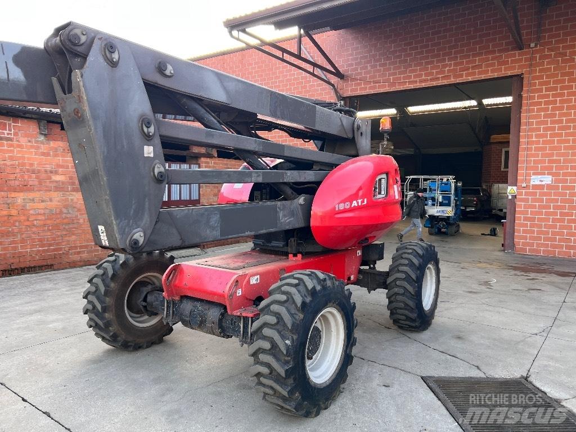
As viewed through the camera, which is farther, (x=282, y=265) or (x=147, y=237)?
(x=282, y=265)

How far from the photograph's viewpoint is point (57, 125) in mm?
7812

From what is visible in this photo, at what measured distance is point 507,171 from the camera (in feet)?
77.9

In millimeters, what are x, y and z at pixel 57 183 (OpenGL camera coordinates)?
(-4426, 620, -7809)

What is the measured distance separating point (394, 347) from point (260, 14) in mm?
7530

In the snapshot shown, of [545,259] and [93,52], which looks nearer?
[93,52]

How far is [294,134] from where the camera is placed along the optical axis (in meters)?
4.30

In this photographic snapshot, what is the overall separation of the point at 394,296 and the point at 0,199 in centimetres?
673

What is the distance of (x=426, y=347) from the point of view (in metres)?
4.22

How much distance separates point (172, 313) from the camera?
3512 mm

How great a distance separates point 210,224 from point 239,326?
0.83m

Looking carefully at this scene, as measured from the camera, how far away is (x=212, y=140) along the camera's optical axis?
2.81 m

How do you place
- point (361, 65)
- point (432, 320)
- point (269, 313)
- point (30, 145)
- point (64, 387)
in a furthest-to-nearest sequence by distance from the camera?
point (361, 65), point (30, 145), point (432, 320), point (64, 387), point (269, 313)

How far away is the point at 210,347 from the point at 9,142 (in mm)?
5670

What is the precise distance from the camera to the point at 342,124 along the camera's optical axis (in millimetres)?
4246

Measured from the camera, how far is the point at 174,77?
2.63m

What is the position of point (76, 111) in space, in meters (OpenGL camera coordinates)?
(-1.17, 0.58, -2.27)

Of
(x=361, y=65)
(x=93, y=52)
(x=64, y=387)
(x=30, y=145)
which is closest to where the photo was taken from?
(x=93, y=52)

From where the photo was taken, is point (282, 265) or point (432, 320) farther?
point (432, 320)

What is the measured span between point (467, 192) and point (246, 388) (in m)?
21.9

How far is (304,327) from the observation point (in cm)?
276

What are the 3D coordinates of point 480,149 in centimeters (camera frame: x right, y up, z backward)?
(1187, 411, -2509)

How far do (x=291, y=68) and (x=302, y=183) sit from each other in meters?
9.73
